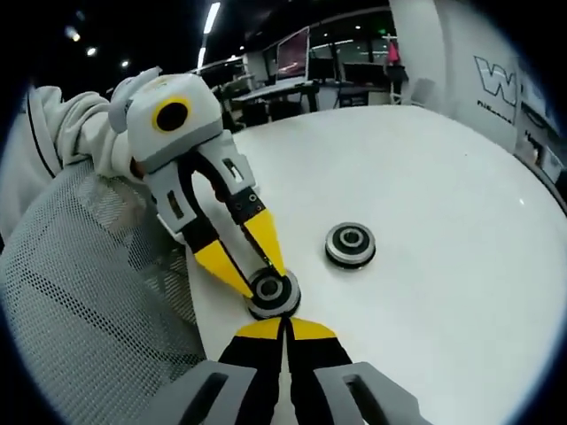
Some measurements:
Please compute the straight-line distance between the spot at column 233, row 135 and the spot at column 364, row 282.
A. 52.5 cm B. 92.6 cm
A. 52.5 cm
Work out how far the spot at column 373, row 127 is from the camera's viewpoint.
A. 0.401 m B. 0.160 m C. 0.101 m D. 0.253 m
A. 0.401 m
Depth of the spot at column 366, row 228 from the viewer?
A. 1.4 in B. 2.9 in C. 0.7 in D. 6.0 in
D. 6.0 in
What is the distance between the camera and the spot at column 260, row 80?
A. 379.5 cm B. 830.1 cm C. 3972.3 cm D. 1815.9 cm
A. 379.5 cm
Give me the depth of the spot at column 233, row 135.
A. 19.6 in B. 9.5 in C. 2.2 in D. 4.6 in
A. 19.6 in
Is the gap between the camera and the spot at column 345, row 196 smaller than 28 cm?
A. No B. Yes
B. Yes
